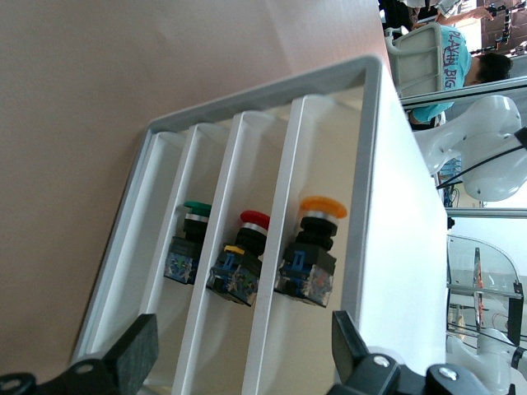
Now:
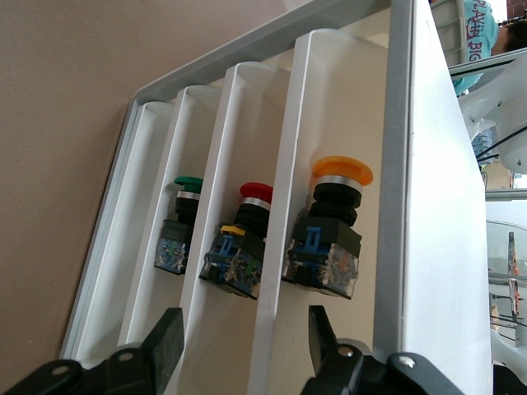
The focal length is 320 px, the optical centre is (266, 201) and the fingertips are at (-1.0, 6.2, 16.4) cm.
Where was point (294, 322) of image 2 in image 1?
[282, 325]
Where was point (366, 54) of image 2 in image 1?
[345, 114]
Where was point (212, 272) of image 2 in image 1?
[217, 283]
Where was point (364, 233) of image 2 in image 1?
[338, 256]
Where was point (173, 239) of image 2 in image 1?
[181, 253]
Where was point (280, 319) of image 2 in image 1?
[271, 322]
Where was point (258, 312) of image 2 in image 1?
[254, 316]
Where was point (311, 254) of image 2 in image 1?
[297, 272]
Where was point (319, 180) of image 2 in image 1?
[305, 213]
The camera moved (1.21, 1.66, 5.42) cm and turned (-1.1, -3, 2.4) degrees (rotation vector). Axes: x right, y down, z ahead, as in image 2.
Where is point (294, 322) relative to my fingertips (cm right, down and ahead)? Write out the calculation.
In image 1: (282, 325)
Lens distortion: small
With the camera's turn undone = (282, 325) rotated by (1.1, 3, -2.4) degrees = (304, 317)
Disparity in x = 304 - 294 = 10 px
Pixels from centre = 304 - 266 = 38 px
Depth = (focal length · move right - pixels from centre · move ahead) / disparity = (320 · 1.21 - 38 · 5.42) / 10 = (387.2 - 205.96) / 10 = 181.24 / 10 = 18.1 cm
Right of the camera = (x - centre x) · depth / focal length = (294 - 266) · 18.1 / 320 = 1.6 cm
Down from the camera = (y - centre y) · depth / focal length = (322 - 201) · 18.1 / 320 = 6.8 cm
Offset = (right, down, depth) - fingertips = (1.6, 6.8, 18.1) - (-1.0, 6.2, 16.4) = (2.6, 0.6, 1.7) cm
Between the fingers? no
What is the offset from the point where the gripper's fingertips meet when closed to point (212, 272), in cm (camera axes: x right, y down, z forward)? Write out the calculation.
In image 1: (217, 283)
Lens distortion: small
With the camera's turn undone = (217, 283) rotated by (1.1, 3, -2.4) degrees = (238, 278)
Disparity in x = 238 - 212 = 26 px
Pixels from centre = 238 - 266 = -28 px
Depth = (focal length · move right - pixels from centre · move ahead) / disparity = (320 · 1.21 - (-28) · 5.42) / 26 = (387.2 - (-151.76)) / 26 = 538.96 / 26 = 20.7 cm
Right of the camera = (x - centre x) · depth / focal length = (212 - 266) · 20.7 / 320 = -3.5 cm
Down from the camera = (y - centre y) · depth / focal length = (272 - 201) · 20.7 / 320 = 4.6 cm
Offset = (right, down, depth) - fingertips = (-3.5, 4.6, 20.7) - (-1.0, 6.2, 16.4) = (-2.5, -1.6, 4.3) cm
Between the fingers? no
